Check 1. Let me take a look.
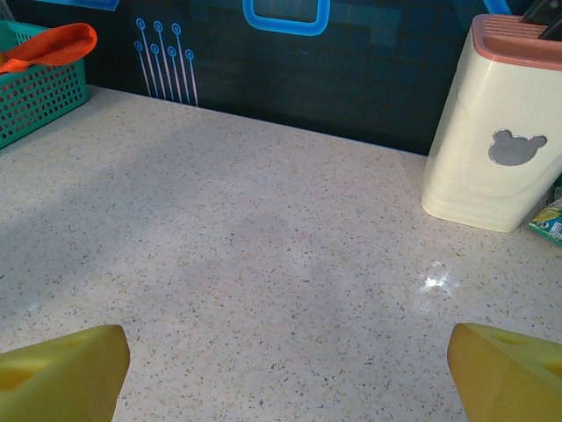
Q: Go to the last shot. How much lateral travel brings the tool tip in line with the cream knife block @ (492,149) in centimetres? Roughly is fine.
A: Right: 21 centimeters.
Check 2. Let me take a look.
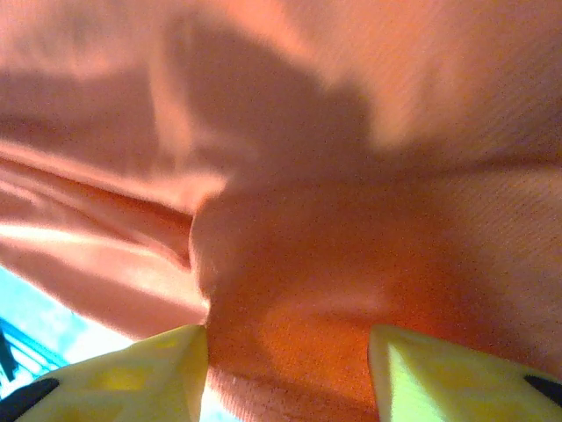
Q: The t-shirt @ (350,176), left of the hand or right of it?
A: Right.
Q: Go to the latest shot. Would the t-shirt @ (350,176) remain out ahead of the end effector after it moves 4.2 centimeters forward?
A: No.
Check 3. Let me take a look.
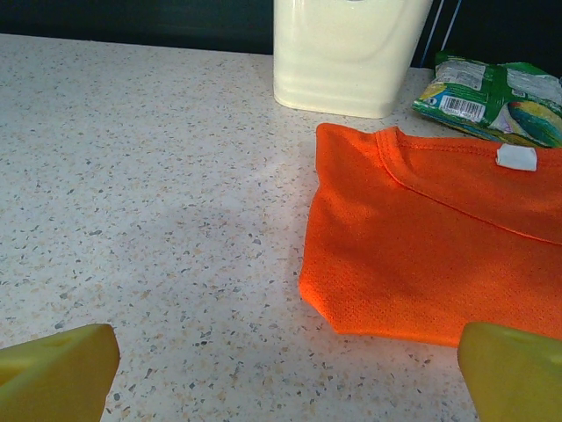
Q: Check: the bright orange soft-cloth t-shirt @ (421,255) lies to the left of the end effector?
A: No.
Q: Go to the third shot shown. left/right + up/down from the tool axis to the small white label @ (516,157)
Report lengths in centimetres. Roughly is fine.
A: Right: 15 centimeters, then up: 1 centimeter.
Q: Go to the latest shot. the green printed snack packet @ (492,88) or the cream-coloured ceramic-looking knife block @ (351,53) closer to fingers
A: The cream-coloured ceramic-looking knife block.
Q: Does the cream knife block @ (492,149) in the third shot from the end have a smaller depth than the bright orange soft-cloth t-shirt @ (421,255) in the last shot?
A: No.
